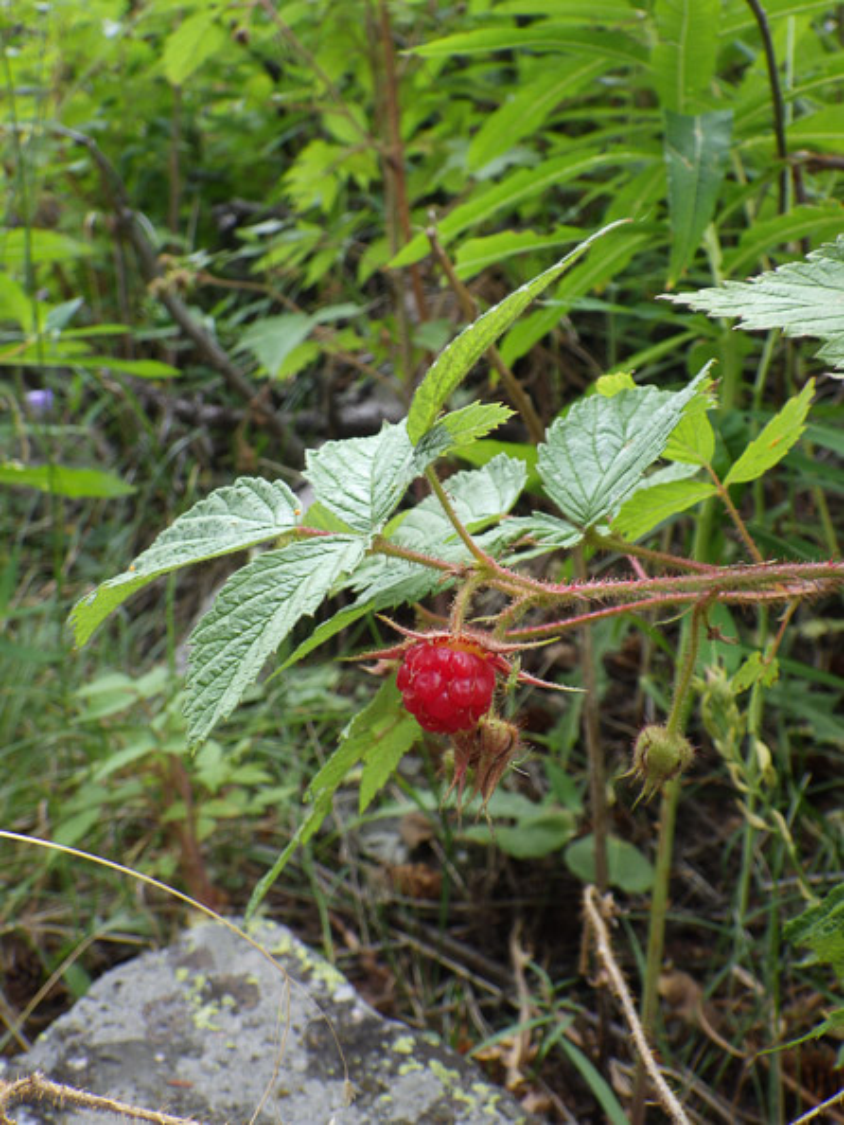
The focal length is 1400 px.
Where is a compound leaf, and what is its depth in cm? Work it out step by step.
Location: (195, 542)
Edge pixels: (70, 618), (288, 489)
Size in the image = sqrt((288 - 70)**2 + (618 - 489)**2) = 253 px
True size ~ 4.3 cm
Depth = focal length * true size / size in the image = 1400 * 4.3 / 253 = 23.8 cm
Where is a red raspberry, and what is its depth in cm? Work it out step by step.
Location: (445, 686)
Edge pixels: (404, 660), (487, 711)
Size in the image = sqrt((487 - 404)**2 + (711 - 660)**2) = 97 px
True size ~ 1.6 cm
Depth = focal length * true size / size in the image = 1400 * 1.6 / 97 = 23.1 cm
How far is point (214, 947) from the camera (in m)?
0.357
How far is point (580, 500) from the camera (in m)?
0.243
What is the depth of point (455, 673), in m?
0.222
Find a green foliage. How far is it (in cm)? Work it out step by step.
Location: (608, 449)
Edge pixels: (555, 500), (704, 370)
Size in the image = sqrt((704 - 555)**2 + (500 - 370)**2) = 198 px
True size ~ 3.5 cm
Depth = focal length * true size / size in the image = 1400 * 3.5 / 198 = 24.7 cm
